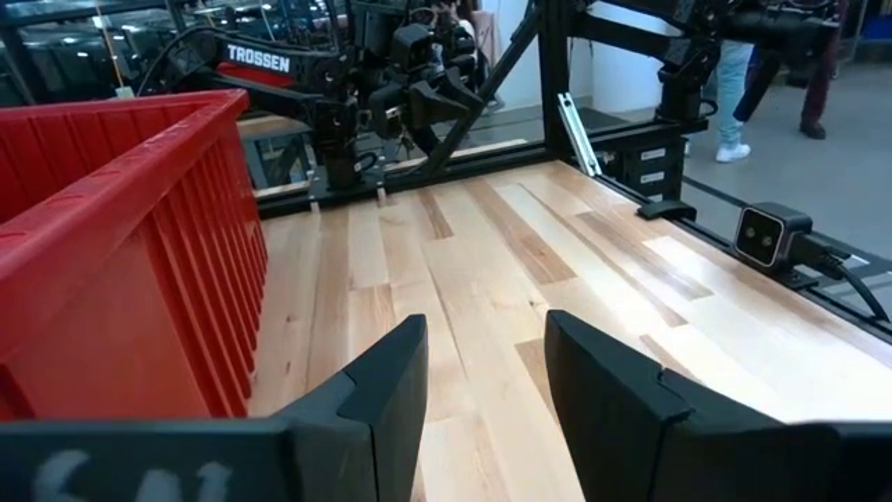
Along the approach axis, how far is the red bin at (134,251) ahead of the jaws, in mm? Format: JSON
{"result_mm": 81}
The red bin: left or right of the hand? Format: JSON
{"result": "left"}
